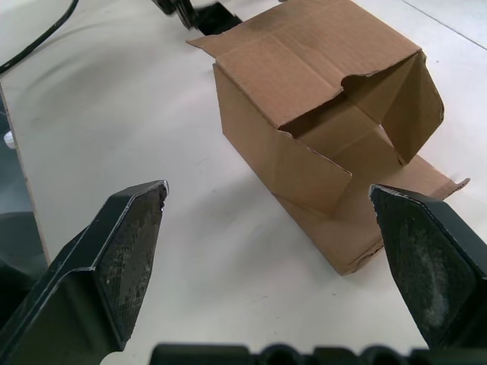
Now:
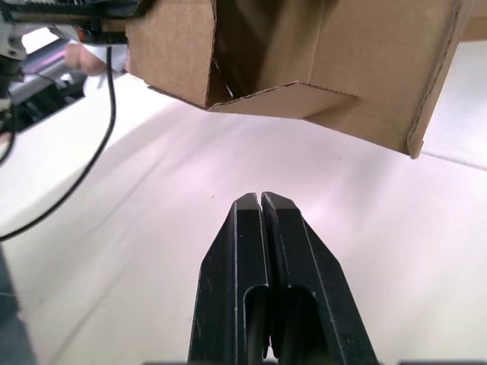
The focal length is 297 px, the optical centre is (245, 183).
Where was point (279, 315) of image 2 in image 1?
on the gripper
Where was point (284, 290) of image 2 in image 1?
on the gripper
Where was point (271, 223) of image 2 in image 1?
on the gripper
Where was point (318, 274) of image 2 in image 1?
on the gripper
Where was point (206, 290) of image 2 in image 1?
on the gripper
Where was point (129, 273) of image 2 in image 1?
[131, 121]
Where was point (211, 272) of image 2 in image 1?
on the gripper
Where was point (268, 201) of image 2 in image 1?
on the gripper
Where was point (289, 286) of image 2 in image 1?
on the gripper
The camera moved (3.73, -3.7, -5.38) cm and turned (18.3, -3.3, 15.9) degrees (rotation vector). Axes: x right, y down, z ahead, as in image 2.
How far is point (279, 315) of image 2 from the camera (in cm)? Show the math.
In image 1: it moves with the camera, so can't triangulate
Depth by eye ≈ 6.3 cm
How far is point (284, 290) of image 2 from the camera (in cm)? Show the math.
In image 1: it moves with the camera, so can't triangulate
Depth by eye ≈ 6.0 cm
